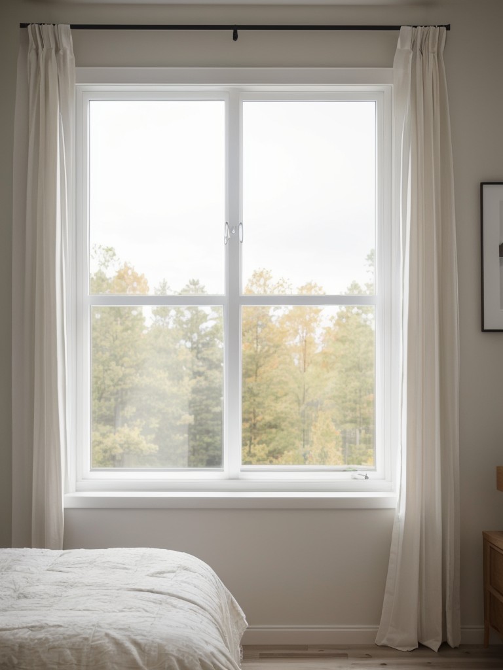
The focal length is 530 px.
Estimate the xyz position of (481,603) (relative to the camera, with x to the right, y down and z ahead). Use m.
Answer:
(1.14, 1.33, 2.62)

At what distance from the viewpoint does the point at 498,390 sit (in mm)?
2678

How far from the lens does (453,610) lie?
254cm

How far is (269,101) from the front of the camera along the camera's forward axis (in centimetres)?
279

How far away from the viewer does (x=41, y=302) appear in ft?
8.47

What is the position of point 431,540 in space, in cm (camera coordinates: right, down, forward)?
(85, 97, 251)

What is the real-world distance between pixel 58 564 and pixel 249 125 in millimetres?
2238

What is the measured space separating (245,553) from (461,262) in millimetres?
1800

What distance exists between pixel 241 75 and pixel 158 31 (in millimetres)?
473

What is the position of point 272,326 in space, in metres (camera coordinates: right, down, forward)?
(0.11, -0.05, 2.79)

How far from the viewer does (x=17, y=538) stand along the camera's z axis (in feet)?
8.42

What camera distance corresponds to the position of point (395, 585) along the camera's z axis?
252cm

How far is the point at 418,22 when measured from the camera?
8.82 feet

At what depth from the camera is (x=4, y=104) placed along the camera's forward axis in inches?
106

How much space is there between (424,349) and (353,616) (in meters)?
1.34

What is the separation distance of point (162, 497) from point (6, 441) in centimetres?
84

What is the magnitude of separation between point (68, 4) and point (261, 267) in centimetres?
164

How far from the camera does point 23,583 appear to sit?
1.68 m
